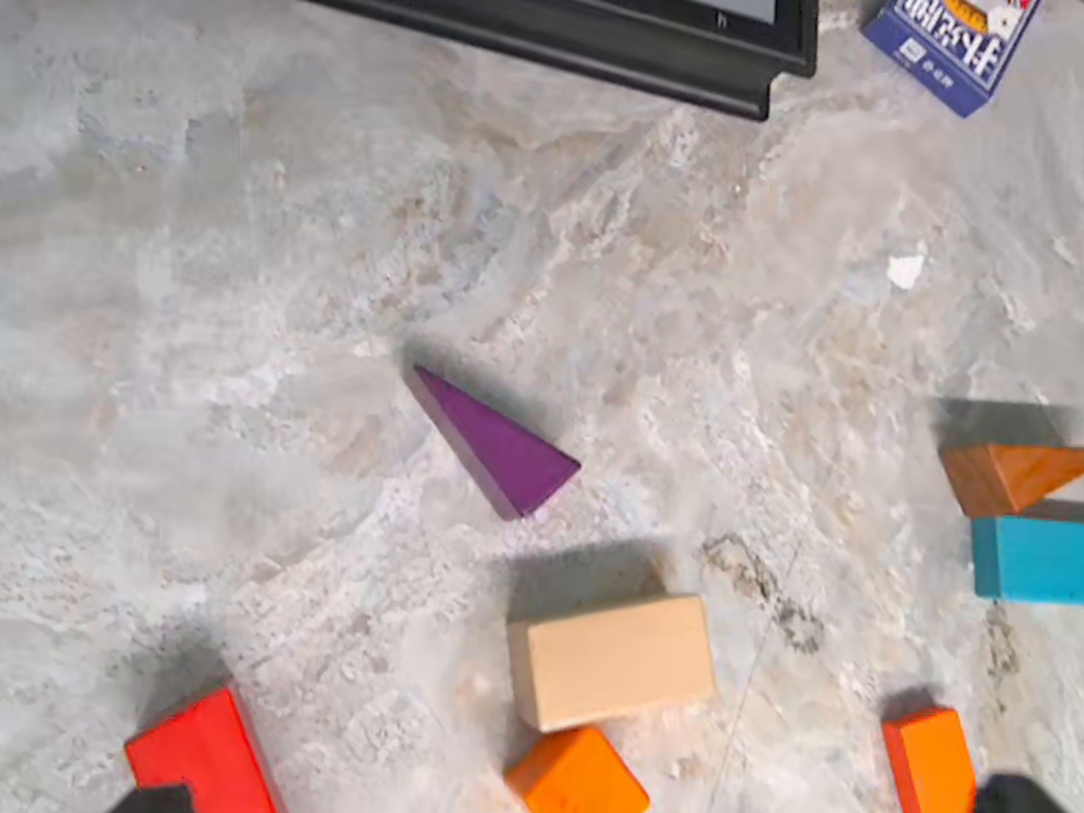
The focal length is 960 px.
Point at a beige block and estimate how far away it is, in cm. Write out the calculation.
Pixel: (607, 662)
Endpoints: (514, 681), (709, 645)
Size in the image = √((709 - 514)² + (681 - 645)²) = 198 px
Real size ≈ 6.3 cm
Distance from the camera = focal length × real size / size in the image = 960 × 6.3 / 198 = 30.5 cm
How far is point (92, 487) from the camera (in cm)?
29.6
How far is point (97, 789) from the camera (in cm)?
27.7
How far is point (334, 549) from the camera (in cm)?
31.0
